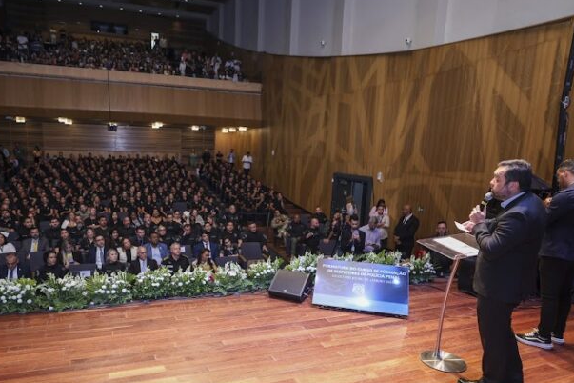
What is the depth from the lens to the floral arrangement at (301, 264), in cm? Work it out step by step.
Edge pixels: (283, 268), (323, 255)
Real size across the line of sight ≈ 45.5 cm
Size in the image = √((323 - 283)² + (268 - 255)²) = 42 px
Focal length ≈ 400 px
Depth = focal length · real size / size in the image = 400 · 45.5 / 42 = 433.3 cm
